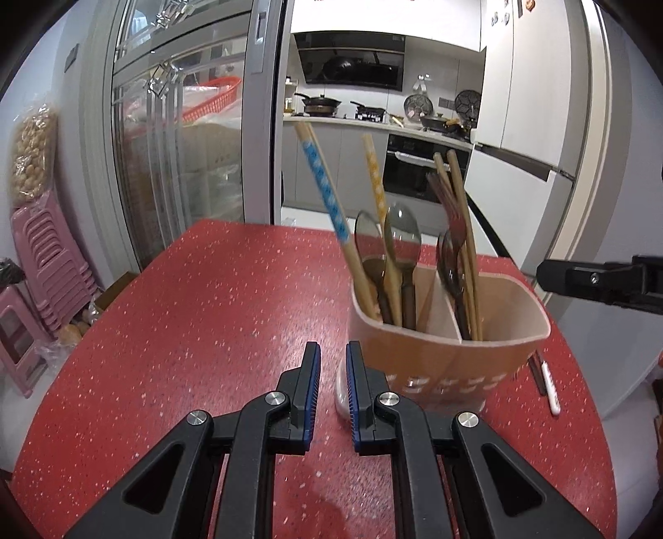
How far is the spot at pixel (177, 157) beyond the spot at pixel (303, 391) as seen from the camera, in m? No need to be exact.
Behind the spot at pixel (303, 391), at a greater camera distance, sits the spot at pixel (177, 157), by 0.45 m.
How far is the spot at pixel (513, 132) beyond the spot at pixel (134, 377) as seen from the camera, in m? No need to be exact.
Behind the spot at pixel (134, 377), at a greater camera distance, sits the spot at pixel (513, 132), by 0.36 m.
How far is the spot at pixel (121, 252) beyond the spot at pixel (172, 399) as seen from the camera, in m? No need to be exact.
Behind the spot at pixel (172, 399), at a greater camera distance, sits the spot at pixel (121, 252), by 0.56 m.
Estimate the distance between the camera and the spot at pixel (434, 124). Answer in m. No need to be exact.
The distance between the lens and the spot at pixel (434, 124) is 1.50 m.
